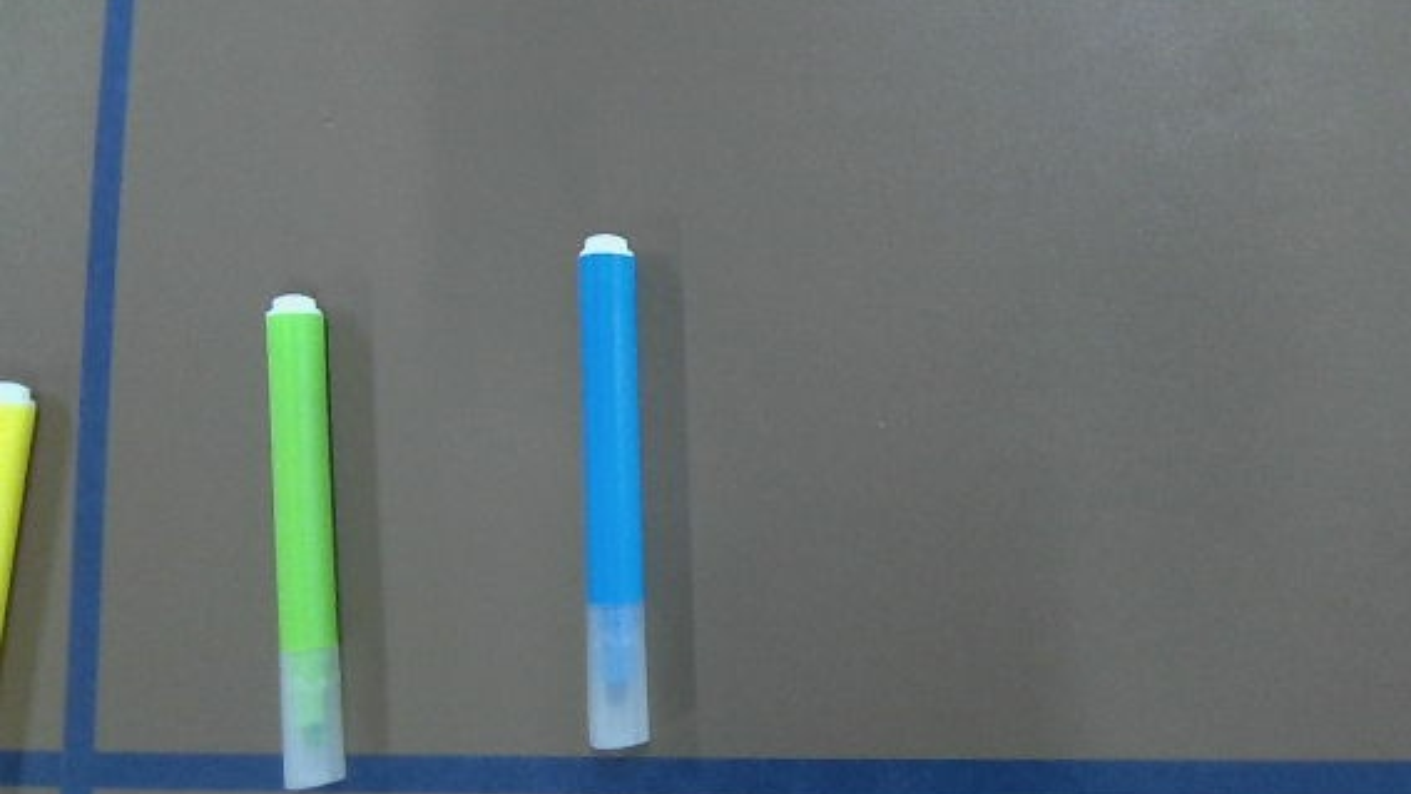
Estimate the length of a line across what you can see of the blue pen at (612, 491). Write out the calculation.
Real size ≈ 13.4 cm
Endpoints: (607, 234), (618, 747)
Size in pixels = sqrt((618 - 607)^2 + (747 - 234)^2) = 513 px
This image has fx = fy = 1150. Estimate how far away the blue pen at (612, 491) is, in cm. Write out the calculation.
Distance from the camera = focal length * real size / size in pixels = 1150 * 13.4 / 513 = 30.0 cm
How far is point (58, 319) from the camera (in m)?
0.352
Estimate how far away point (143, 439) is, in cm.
34.1
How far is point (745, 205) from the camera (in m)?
0.322
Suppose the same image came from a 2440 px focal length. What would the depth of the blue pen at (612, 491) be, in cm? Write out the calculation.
Distance from the camera = focal length * real size / size in pixels = 2440 * 13.4 / 513 = 63.7 cm
